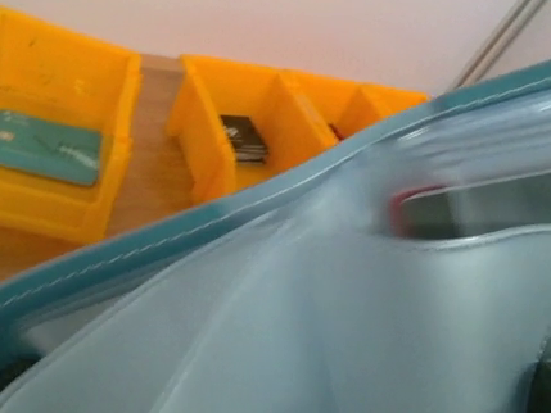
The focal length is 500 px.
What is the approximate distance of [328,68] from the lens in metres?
0.743

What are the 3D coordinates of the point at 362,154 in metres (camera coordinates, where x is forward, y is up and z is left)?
(0.087, 0.009, -0.015)

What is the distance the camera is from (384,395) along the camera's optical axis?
0.280ft

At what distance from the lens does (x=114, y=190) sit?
35.6 centimetres

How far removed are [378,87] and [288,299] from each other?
1.921 feet

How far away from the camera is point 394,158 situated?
8.6 cm

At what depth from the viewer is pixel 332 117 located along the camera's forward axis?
62.2 centimetres

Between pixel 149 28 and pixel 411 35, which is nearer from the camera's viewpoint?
pixel 149 28

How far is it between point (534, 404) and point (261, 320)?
5.3cm

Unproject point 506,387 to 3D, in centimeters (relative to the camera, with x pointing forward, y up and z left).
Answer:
(8.5, -3.2, -4.0)

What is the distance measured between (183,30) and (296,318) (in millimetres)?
572

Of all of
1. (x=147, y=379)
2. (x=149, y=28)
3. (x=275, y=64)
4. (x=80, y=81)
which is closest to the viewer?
(x=147, y=379)

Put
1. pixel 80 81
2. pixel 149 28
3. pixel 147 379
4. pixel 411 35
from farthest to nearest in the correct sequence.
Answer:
pixel 411 35 > pixel 149 28 > pixel 80 81 > pixel 147 379

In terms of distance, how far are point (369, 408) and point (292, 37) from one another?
25.17 inches

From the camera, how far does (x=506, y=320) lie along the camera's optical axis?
8.3 centimetres

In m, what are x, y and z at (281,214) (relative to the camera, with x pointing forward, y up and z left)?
(0.083, -0.001, -0.001)

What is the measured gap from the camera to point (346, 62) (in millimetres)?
748

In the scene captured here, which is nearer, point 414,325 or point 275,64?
point 414,325

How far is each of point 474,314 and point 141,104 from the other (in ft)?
1.625

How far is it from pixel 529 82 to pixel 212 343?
66mm

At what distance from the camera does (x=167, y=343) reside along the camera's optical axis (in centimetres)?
7.7

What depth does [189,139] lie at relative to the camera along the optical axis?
0.478 metres

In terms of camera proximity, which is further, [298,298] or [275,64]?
[275,64]
